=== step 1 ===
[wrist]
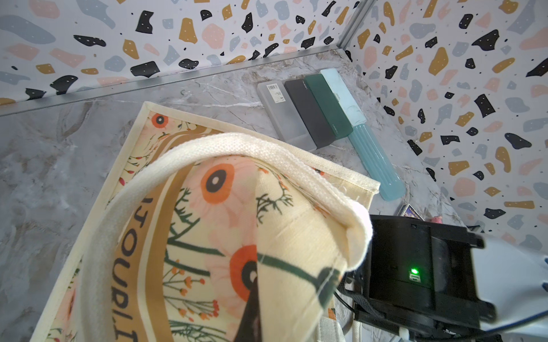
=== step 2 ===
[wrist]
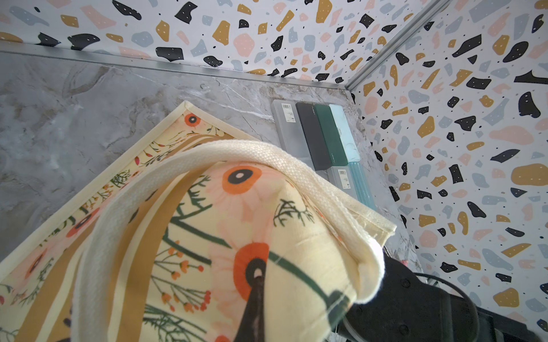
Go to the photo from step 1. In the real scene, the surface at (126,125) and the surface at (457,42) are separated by 830 millimetres, point to point.
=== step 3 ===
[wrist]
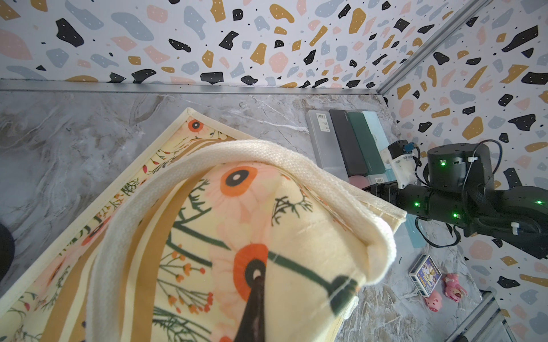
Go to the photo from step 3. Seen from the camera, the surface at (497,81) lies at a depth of 531 millimetres.
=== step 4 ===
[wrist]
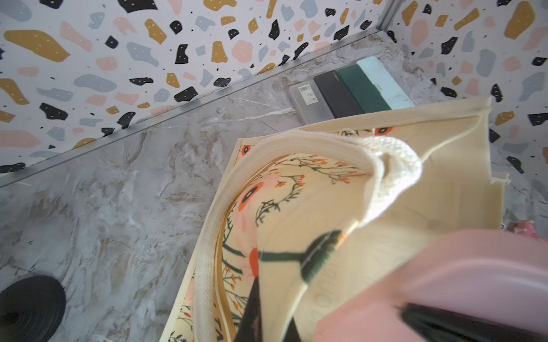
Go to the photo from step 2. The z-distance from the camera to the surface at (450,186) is 614 millimetres.
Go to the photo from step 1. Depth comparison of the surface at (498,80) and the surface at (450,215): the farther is the surface at (450,215).
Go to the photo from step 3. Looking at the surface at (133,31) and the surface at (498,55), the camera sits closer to the surface at (133,31).
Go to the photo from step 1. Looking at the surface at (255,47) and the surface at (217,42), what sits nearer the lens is the surface at (217,42).
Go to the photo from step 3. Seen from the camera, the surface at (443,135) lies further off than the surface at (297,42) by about 181 millimetres.
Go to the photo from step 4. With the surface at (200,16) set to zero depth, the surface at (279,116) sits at 118 millimetres.
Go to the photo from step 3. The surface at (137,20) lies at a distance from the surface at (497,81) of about 879 millimetres.
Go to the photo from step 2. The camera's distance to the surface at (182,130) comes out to 385 millimetres.
